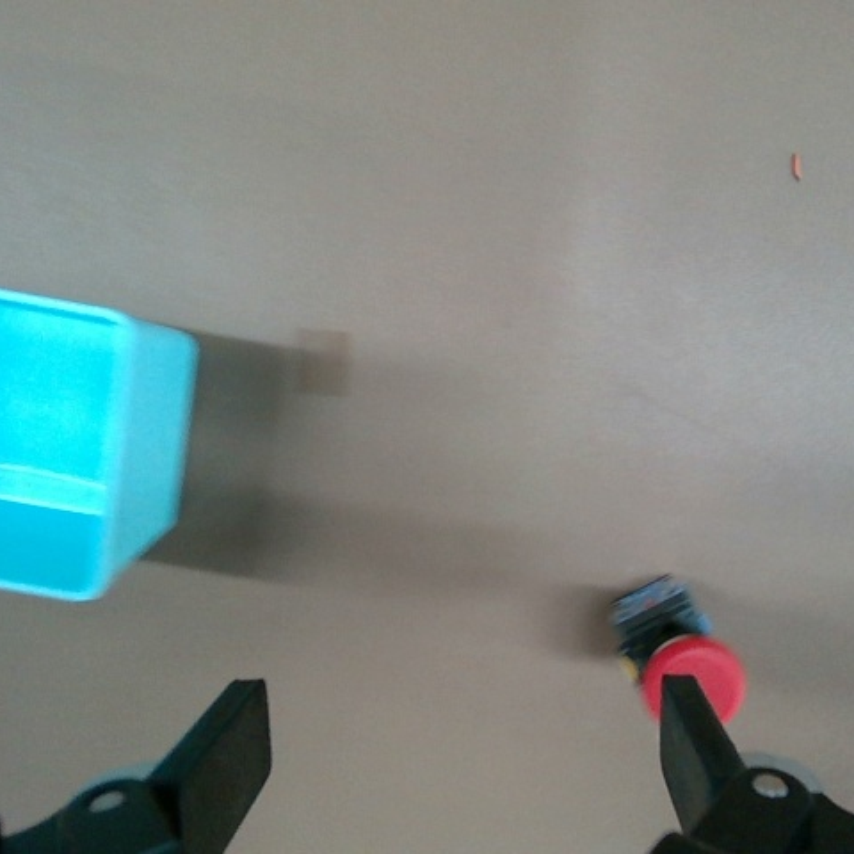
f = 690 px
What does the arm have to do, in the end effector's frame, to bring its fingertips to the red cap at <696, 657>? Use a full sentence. In the gripper frame, the offset from the fingertips to the red cap at <696, 657> is 8.0 centimeters to the right, 3.0 centimeters down and 9.2 centimeters forward.
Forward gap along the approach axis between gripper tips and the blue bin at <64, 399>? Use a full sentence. For the fingertips to be even with the blue bin at <64, 399>, the arm must advance 15.5 centimeters.
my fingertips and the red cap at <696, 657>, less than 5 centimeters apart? no
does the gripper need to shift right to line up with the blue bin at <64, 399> no
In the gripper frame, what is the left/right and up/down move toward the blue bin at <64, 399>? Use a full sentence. The in-plane displacement from the gripper axis to the blue bin at <64, 399> amounts to 19.5 centimeters to the left and 6.5 centimeters up.
